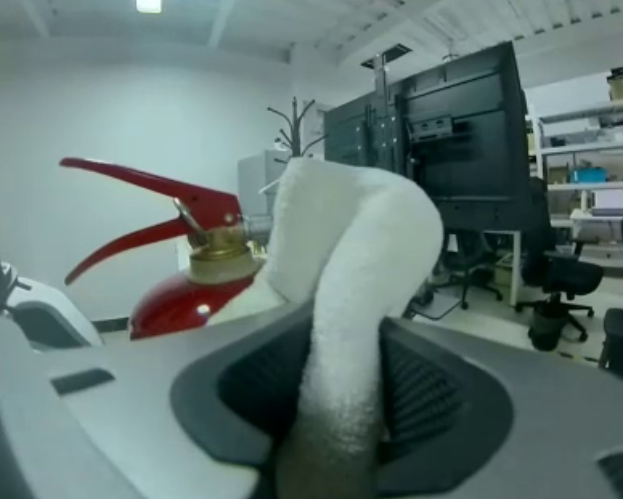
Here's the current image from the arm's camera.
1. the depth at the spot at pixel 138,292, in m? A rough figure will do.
2.06 m.
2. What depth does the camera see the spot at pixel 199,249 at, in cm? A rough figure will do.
15 cm.
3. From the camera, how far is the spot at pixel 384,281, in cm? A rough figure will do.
10 cm.
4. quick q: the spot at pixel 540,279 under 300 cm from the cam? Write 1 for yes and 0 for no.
1
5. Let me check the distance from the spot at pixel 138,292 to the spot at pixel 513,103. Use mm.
2849 mm.
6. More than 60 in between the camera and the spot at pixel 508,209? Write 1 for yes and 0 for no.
0
